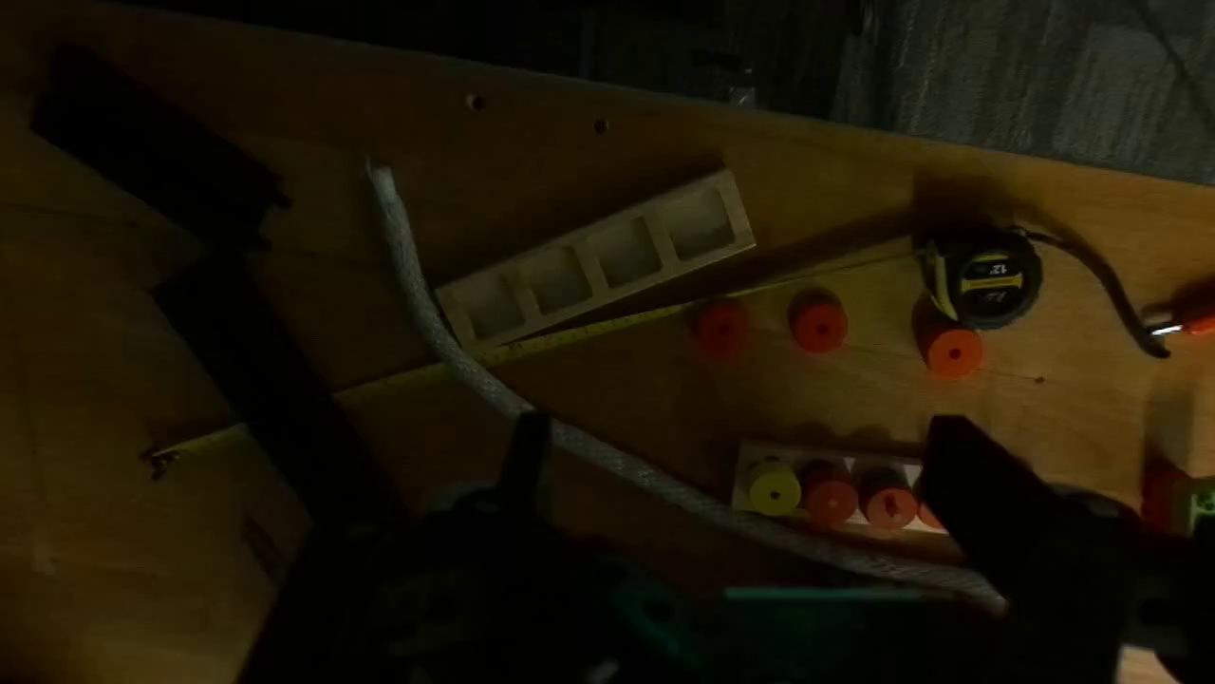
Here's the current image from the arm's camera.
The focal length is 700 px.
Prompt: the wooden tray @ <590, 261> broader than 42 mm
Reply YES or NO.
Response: YES

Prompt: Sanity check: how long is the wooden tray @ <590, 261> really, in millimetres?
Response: ~212 mm

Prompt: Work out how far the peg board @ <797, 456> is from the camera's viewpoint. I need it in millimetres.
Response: ~507 mm

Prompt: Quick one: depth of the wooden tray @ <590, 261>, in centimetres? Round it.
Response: ~47 cm

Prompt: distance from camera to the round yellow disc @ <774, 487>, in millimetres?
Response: ~492 mm

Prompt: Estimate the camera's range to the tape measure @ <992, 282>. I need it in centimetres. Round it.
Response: ~43 cm

